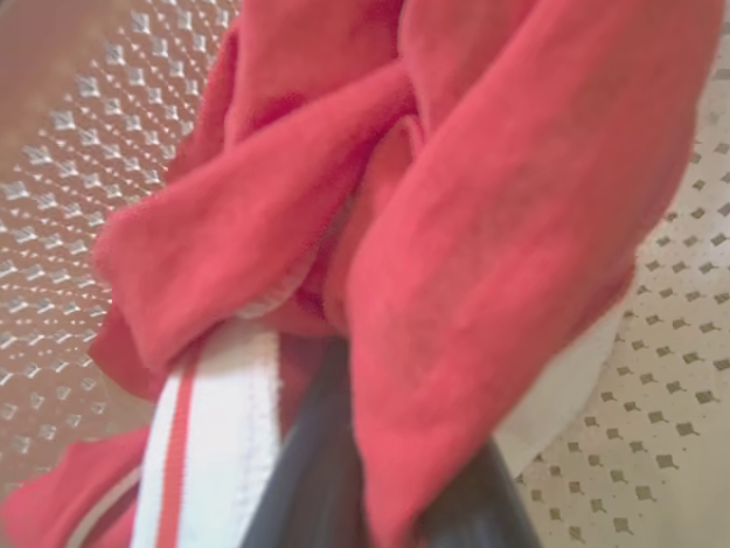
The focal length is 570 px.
What's the camera's distance to the point at (664, 390)?
1: 40.6 centimetres 2: 21.2 centimetres
-> 2
How far from the point at (123, 110) is the point at (664, 390)?
1: 39.7 centimetres 2: 21.1 centimetres
-> 2
Does the camera see the point at (689, 381) from a shorter distance than the point at (48, 194)?
1: Yes 2: No
-> 2
Along the viewing direction, how far away is the point at (151, 73)?
1: 17.3 centimetres 2: 30.0 centimetres 3: 10.0 centimetres
-> 1
What's the depth of the point at (183, 21) in this frame?
1: 9.2 centimetres 2: 16.8 centimetres
-> 2
Can you tell how far the point at (123, 110) is from the camera?
1: 17.5 centimetres 2: 8.6 centimetres
-> 1
